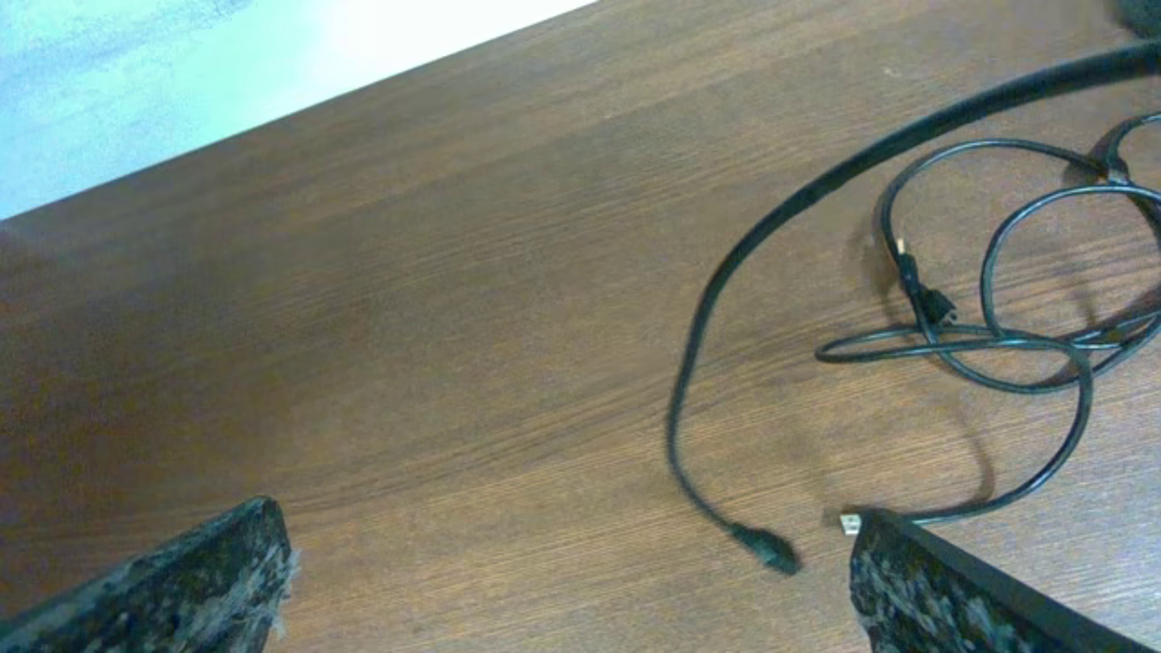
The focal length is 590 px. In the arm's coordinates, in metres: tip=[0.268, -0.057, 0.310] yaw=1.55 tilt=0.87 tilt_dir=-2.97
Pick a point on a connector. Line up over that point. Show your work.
Connector: pixel (759, 541)
Spot straight below the gripper: (682, 561)
Gap right in the picture ~ 0.050 m
Gap up in the picture ~ 0.013 m
Picture right, in the arm's axes = (cos(yaw), sin(yaw)) = (cos(1.55), sin(1.55)) = (0.021, 1.000)
Picture up, in the arm's axes = (-sin(yaw), cos(yaw)) = (-1.000, 0.021)
Move = gap right * picture right + gap up * picture up = 0.050 * (0.021, 1.000) + 0.013 * (-1.000, 0.021) = (-0.012, 0.050) m
Target = tip + move = (0.268, -0.057) + (-0.012, 0.050) = (0.256, -0.007) m
Length of the move = sqrt((-0.012)**2 + 0.050**2) = 0.051 m
Lined up before moving (within 0.02 m)? 0.051 >= 0.02, so no
